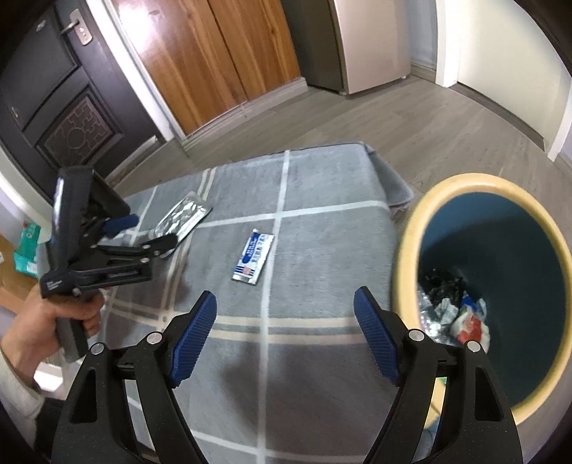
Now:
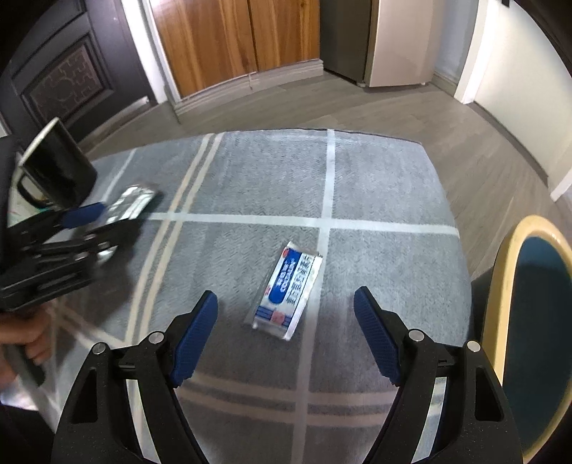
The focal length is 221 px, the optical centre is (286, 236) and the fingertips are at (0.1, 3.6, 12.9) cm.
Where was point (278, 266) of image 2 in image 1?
[247, 242]
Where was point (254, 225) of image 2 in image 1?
[237, 223]
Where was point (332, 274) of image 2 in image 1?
[281, 244]
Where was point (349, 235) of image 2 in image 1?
[293, 219]
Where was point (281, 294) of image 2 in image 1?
[249, 258]
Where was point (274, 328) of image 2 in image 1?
[244, 277]
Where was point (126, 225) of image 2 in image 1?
[170, 239]
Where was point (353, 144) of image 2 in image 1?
[302, 158]
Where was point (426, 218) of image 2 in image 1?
[351, 198]
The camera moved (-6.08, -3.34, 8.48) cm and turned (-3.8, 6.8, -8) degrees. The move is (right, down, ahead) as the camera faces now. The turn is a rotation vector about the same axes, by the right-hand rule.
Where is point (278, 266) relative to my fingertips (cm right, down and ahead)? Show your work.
Match in image 1: (247, 242)
Lens distortion: small
Corrected for the turn = (247, 242) rotated by (3.8, -6.8, 8) degrees = (220, 220)
Disparity in x = 220 - 278 = -58 px
Pixels from centre = 220 - 286 = -66 px
Depth = (focal length * move right - pixels from centre * move ahead) / disparity = (221 * (-6.08) - (-66) * 8.48) / (-58) = (-1343.68 - (-559.68)) / (-58) = -784 / (-58) = 13.5 cm
Right of the camera = (x - centre x) * depth / focal length = (278 - 286) * 13.5 / 221 = -0.5 cm
Down from the camera = (y - centre y) * depth / focal length = (266 - 236) * 13.5 / 221 = 1.8 cm
From the fingertips = (right, down, depth) - fingertips = (-0.5, 1.8, 13.5) - (0.1, 3.6, 12.9) = (-0.6, -1.8, 0.6) cm
Would closing now pinch that exact spot? maybe
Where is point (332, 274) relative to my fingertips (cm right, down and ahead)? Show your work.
Match in image 1: (281, 244)
Lens distortion: small
Corrected for the turn = (281, 244) rotated by (3.8, -6.8, 8) degrees = (255, 227)
Disparity in x = 255 - 332 = -77 px
Pixels from centre = 255 - 286 = -31 px
Depth = (focal length * move right - pixels from centre * move ahead) / disparity = (221 * (-6.08) - (-31) * 8.48) / (-77) = (-1343.68 - (-262.88)) / (-77) = -1080.8 / (-77) = 14.0 cm
Right of the camera = (x - centre x) * depth / focal length = (332 - 286) * 14.0 / 221 = 2.9 cm
Down from the camera = (y - centre y) * depth / focal length = (274 - 236) * 14.0 / 221 = 2.4 cm
From the fingertips = (right, down, depth) - fingertips = (2.9, 2.4, 14.0) - (0.1, 3.6, 12.9) = (2.8, -1.2, 1.1) cm
Would closing now pinch that exact spot? maybe
